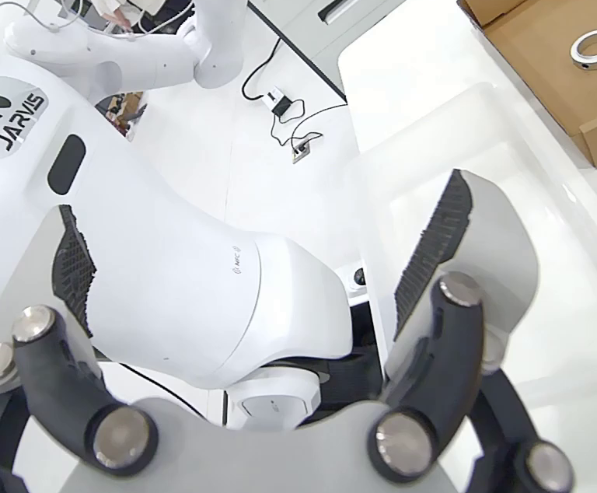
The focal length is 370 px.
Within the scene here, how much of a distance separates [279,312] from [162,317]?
0.145 metres

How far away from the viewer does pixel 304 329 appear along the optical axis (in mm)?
506

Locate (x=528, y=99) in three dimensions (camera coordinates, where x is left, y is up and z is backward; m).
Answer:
(-0.286, 0.180, -0.455)

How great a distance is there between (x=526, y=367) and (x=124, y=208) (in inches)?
16.16

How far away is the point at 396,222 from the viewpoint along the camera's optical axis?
0.528 m

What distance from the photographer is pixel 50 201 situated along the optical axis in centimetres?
29.1

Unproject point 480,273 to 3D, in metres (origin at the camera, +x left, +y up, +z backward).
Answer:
(-0.037, -0.006, -0.082)

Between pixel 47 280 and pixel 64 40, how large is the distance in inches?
16.88

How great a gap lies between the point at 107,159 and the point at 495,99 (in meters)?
0.426

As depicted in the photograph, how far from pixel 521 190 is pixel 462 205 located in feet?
1.313

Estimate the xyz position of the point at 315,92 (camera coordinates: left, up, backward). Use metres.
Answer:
(-0.080, 0.814, -1.926)

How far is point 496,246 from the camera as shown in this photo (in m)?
0.082

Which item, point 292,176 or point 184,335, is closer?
point 184,335

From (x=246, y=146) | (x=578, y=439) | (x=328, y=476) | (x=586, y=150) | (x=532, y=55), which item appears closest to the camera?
(x=328, y=476)

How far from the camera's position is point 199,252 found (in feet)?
1.418

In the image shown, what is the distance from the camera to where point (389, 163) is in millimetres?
488

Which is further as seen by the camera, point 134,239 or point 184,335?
point 184,335

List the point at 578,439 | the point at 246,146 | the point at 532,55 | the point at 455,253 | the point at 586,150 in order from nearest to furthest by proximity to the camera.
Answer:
the point at 455,253
the point at 578,439
the point at 586,150
the point at 532,55
the point at 246,146

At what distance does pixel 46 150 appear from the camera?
0.292 m

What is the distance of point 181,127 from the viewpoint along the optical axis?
330.4cm

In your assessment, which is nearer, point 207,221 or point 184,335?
point 184,335

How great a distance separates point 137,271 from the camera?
0.369 metres

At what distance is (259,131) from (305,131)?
1.504 feet
